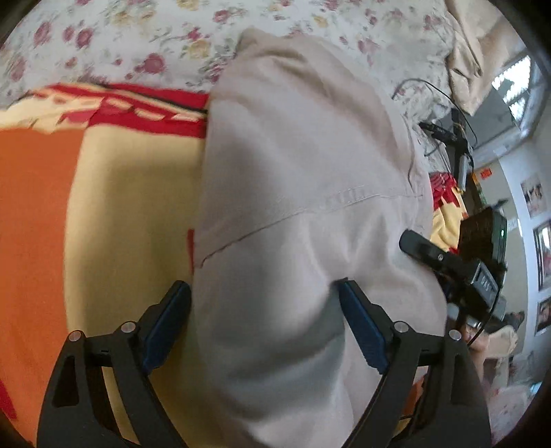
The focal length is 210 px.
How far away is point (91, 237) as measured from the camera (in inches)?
3.75

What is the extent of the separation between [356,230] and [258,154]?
0.072 m

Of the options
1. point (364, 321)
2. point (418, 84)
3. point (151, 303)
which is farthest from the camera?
point (418, 84)

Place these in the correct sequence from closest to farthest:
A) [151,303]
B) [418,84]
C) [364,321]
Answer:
[364,321] → [151,303] → [418,84]

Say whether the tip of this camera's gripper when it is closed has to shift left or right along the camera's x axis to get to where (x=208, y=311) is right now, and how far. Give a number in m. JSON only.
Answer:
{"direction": "left", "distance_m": 0.027}

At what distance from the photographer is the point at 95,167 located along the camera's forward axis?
111 mm

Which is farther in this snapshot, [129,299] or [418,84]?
[418,84]

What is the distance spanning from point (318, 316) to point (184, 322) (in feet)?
0.225

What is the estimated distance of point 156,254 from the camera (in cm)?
11.6

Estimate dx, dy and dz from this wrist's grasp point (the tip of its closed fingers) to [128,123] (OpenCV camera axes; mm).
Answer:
(-118, -123, 10)

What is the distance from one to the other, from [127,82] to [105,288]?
0.196m

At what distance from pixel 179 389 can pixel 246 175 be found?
0.124 m

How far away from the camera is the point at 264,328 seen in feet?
0.273

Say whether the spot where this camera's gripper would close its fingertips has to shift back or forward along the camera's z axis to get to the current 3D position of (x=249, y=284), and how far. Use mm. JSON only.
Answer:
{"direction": "back", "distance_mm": 41}

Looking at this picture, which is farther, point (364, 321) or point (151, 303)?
point (151, 303)

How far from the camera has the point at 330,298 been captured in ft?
0.340

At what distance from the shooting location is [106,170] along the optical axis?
11.5 centimetres

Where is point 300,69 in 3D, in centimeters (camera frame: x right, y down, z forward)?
(2.8, -12.3, 13.3)

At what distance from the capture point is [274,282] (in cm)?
8.8

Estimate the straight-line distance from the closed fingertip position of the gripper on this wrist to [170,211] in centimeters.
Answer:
7.7

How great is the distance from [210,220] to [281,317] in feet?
0.192

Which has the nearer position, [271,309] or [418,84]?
[271,309]

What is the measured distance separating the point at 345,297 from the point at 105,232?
14.2 centimetres

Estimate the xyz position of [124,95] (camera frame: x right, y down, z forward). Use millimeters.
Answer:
(-138, -126, 143)

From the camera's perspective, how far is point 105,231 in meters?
0.102

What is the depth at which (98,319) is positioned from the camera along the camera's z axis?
0.082 m

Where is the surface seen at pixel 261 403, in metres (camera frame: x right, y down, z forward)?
(-0.002, 0.076, 0.068)
